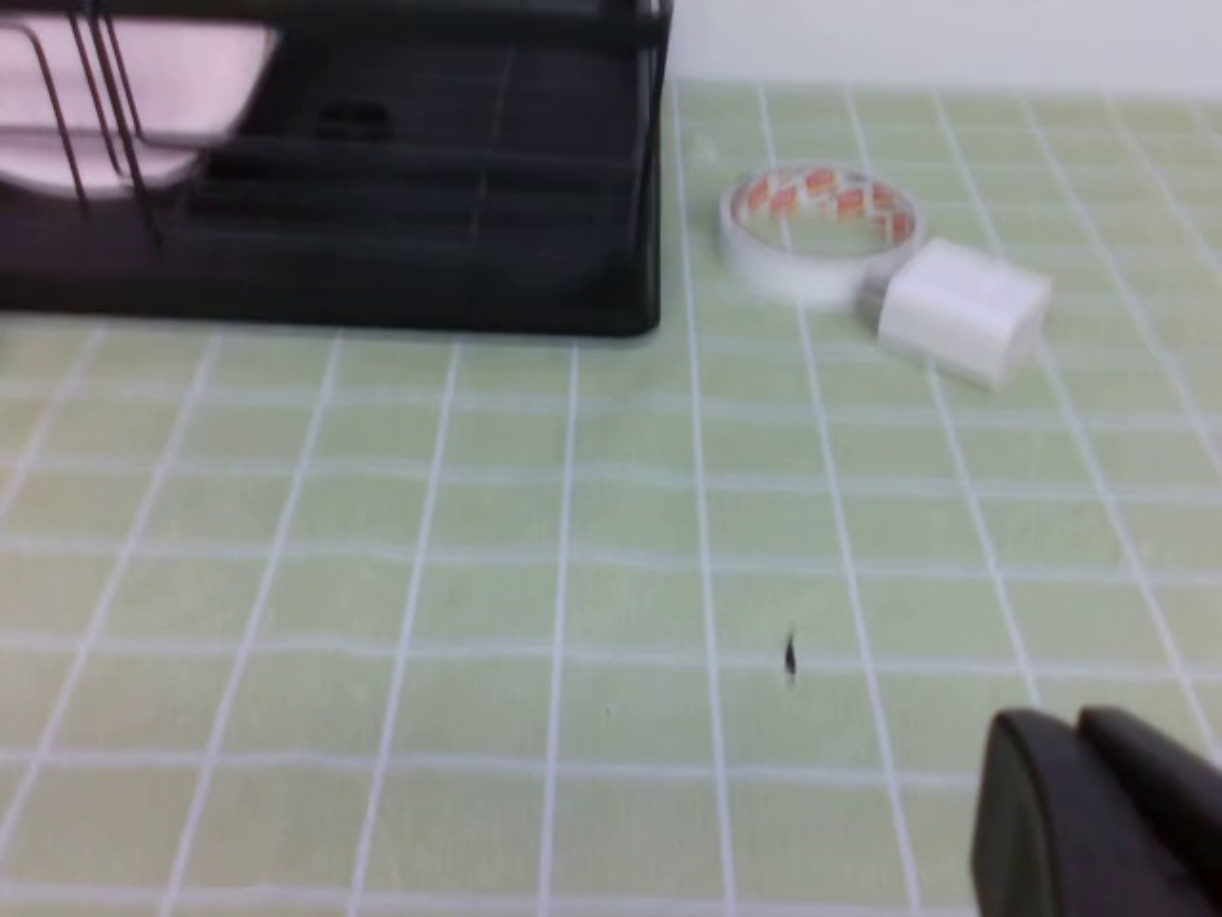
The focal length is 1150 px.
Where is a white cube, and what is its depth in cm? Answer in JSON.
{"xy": [961, 306], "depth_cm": 44.9}
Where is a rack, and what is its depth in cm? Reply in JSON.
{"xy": [440, 163], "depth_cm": 51.3}
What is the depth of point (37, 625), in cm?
35.6
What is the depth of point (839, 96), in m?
0.639
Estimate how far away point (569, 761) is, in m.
0.327
